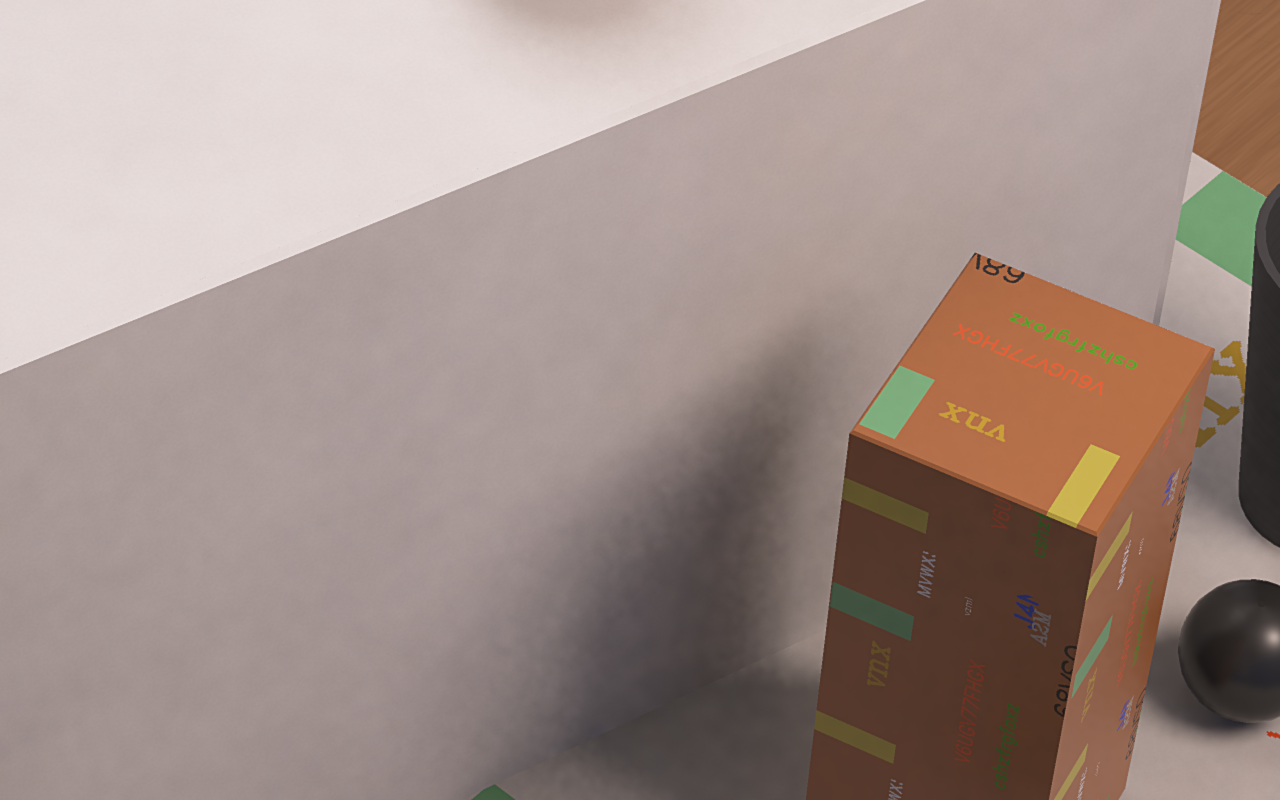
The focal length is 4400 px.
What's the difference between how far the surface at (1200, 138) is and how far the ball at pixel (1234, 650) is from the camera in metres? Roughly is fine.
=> The gap is 1.2 metres.
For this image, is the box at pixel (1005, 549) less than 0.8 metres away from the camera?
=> nope
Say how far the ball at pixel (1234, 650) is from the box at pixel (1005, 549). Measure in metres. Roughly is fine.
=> That's roughly 0.2 metres.
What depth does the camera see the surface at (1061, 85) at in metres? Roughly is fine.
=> That's 1.2 metres.
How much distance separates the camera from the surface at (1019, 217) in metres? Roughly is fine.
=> 1.2 metres, roughly.
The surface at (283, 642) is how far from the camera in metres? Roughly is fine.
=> I'd estimate 1.2 metres.
